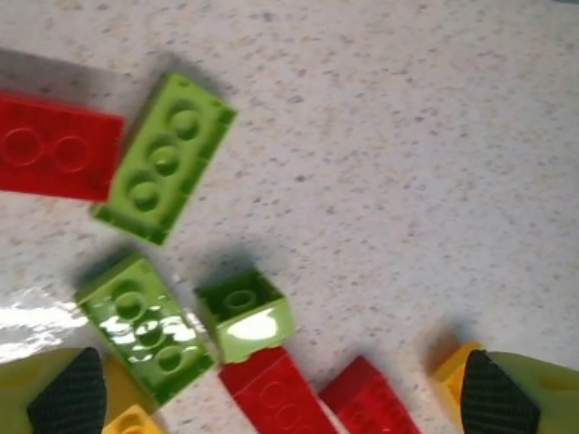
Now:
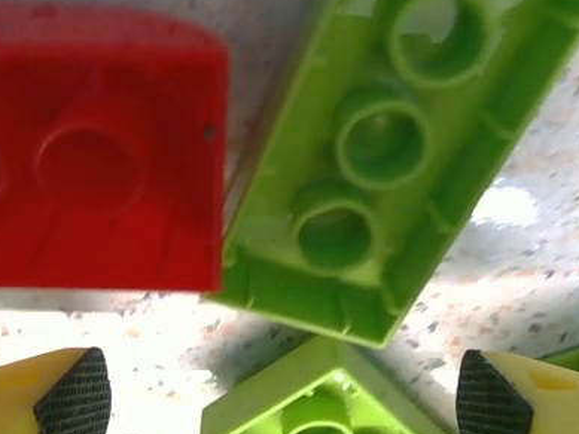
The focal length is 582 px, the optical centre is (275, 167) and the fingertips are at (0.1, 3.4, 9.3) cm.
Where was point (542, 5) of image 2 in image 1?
[217, 121]
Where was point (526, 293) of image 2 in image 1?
[219, 243]
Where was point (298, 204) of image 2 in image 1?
[134, 181]
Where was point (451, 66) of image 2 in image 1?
[189, 136]
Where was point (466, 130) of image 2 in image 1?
[193, 162]
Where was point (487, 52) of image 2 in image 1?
[200, 134]
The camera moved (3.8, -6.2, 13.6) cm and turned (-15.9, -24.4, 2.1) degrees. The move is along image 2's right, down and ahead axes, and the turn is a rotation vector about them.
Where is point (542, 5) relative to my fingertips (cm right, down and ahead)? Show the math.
In image 1: (217, 121)
Lens distortion: small
Without the rotation = (217, 121) rotated by (15.9, 24.4, -2.1) degrees = (473, -62)
Shift in x = 473 - 542 = -69 px
Pixels from centre = 473 - 275 = 198 px
Depth = (focal length * move right - pixels from centre * move ahead) / shift = (582 * 3.8 - 198 * 13.6) / (-69) = (2211.6 - 2692.8) / (-69) = -481.2 / (-69) = 7.0 cm
Right of the camera = (x - centre x) * depth / focal length = (542 - 275) * 7.0 / 582 = 3.2 cm
Down from the camera = (y - centre y) * depth / focal length = (5 - 167) * 7.0 / 582 = -1.9 cm
Offset = (right, down, depth) - fingertips = (3.2, -1.9, 7.0) - (0.1, 3.4, 9.3) = (3.1, -5.3, -2.3) cm
Between the fingers? no
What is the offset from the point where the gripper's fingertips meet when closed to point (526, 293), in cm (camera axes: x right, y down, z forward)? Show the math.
In image 1: (219, 243)
Lens distortion: small
Without the rotation = (219, 243) rotated by (15.9, 24.4, -2.1) degrees = (476, 75)
Shift in y = 75 - 293 = -218 px
Pixels from centre = 75 - 167 = -92 px
Depth = (focal length * move down - pixels from centre * move ahead) / shift = (582 * (-6.2) - (-92) * 13.6) / (-218) = (-3608.4 - (-1251.2)) / (-218) = -2357.2 / (-218) = 10.8 cm
Right of the camera = (x - centre x) * depth / focal length = (526 - 275) * 10.8 / 582 = 4.7 cm
Down from the camera = (y - centre y) * depth / focal length = (293 - 167) * 10.8 / 582 = 2.3 cm
Offset = (right, down, depth) - fingertips = (4.7, 2.3, 10.8) - (0.1, 3.4, 9.3) = (4.6, -1.1, 1.5) cm
Between the fingers? no
